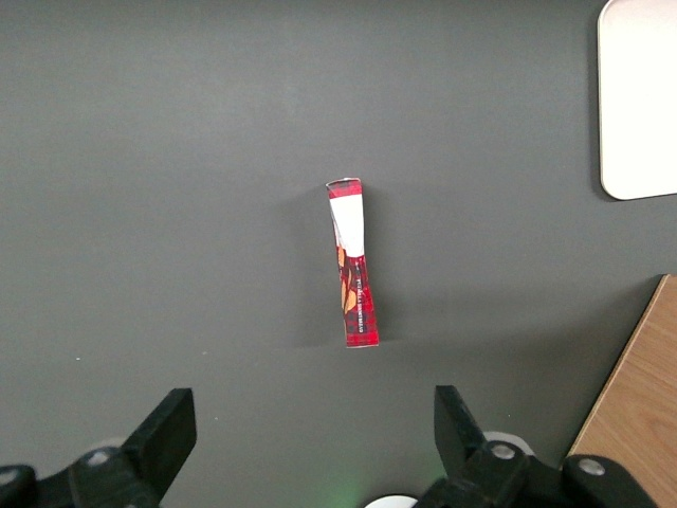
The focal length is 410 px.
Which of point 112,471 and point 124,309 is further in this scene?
point 124,309

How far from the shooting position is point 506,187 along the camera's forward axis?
1.896 ft

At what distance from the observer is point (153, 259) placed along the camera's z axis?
1.999 ft

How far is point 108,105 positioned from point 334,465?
0.641 meters

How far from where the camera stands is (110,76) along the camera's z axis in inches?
22.10

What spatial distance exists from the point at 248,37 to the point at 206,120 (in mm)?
123

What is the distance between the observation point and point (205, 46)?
1.810 ft

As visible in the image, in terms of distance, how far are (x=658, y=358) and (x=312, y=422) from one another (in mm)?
499

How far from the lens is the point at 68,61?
55.8cm

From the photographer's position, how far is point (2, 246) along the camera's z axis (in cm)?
60.8

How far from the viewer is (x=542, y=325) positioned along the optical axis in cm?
61.4

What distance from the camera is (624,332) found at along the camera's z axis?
61.3cm

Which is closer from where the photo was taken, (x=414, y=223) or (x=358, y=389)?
(x=414, y=223)

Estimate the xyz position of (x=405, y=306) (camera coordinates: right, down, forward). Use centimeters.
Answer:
(9.6, 7.0, 61.4)

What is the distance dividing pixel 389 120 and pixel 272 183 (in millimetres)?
186

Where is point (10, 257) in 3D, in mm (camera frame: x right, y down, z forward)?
(-497, -3, 612)
